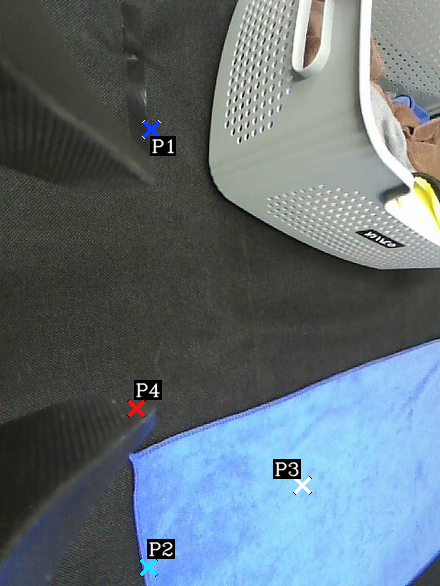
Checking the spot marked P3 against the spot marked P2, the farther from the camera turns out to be the spot marked P3.
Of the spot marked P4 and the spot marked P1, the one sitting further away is the spot marked P1.
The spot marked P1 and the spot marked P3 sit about forty-one centimetres from each other.
